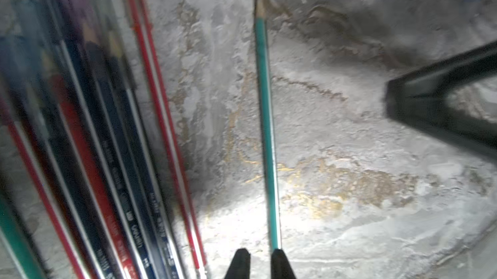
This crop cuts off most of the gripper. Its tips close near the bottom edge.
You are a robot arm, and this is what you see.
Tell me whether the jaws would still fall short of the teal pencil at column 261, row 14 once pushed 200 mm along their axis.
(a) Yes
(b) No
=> b
